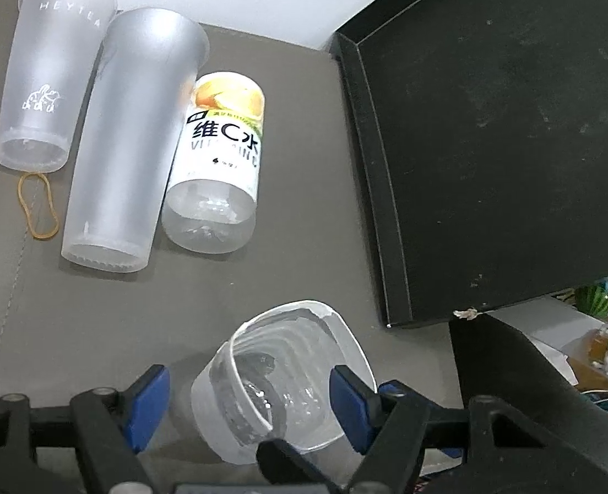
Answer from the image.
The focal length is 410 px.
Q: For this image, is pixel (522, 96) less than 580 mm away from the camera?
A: yes
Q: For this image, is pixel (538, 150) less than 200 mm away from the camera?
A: no
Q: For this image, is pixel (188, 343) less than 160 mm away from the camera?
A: no
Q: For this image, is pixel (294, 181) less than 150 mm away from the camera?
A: no
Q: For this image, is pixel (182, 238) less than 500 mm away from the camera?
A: yes
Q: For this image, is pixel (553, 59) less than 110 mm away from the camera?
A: no
